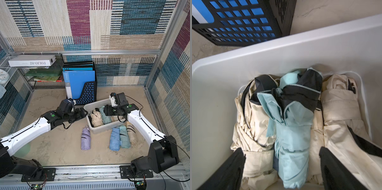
teleop check: sideways distance from claw to the storage box at (x=296, y=49), in m? Roughly is fine.
right: 0.02 meters
In the direction the gripper is pointing, how far off is the storage box at (x=296, y=49)?
1) 0.06 meters 2) 0.09 meters
2
What's the remaining forward stroke to the teal umbrella at (x=293, y=131)?
1) 0.10 meters 2) 0.05 meters
2
vertical offset, wrist-cam image, gripper line to the storage box at (x=296, y=49)
1) down: 0.07 meters 2) up: 0.07 meters
2
